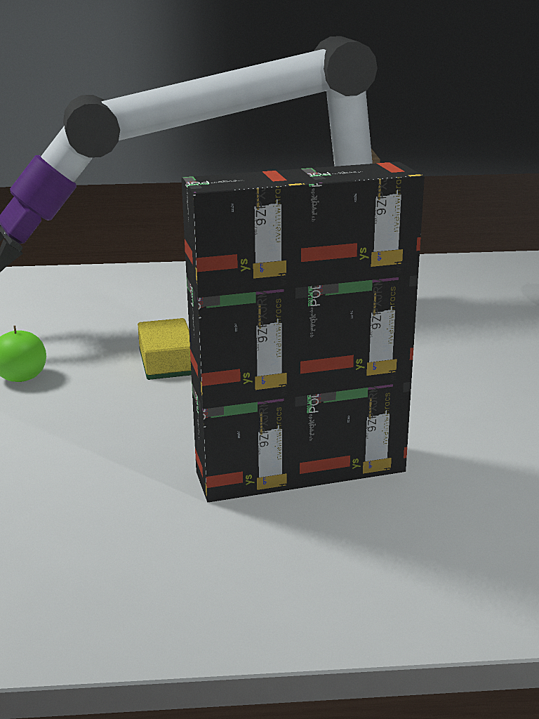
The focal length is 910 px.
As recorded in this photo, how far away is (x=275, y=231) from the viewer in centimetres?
78.5

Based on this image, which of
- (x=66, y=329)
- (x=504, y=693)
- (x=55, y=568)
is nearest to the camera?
(x=55, y=568)

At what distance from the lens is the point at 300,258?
801 mm

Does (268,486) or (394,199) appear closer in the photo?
(394,199)

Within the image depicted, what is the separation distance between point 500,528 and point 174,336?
489 mm

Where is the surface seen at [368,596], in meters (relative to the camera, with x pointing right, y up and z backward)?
(0.082, -0.196, -0.755)

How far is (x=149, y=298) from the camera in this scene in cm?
137.9

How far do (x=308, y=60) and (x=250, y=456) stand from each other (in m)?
0.550

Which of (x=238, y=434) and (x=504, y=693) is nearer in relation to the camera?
(x=238, y=434)

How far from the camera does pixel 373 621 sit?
728 millimetres

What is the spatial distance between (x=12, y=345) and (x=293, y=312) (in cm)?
42.6

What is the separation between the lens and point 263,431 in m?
0.864

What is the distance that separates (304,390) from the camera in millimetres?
857

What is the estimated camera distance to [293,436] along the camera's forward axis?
87.5cm

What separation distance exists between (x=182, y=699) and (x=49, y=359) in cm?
60.5

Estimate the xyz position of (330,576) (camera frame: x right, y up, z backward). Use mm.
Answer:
(52, -185, -779)

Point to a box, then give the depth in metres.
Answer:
(301, 324), 0.828 metres

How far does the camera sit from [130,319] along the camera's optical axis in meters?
1.304
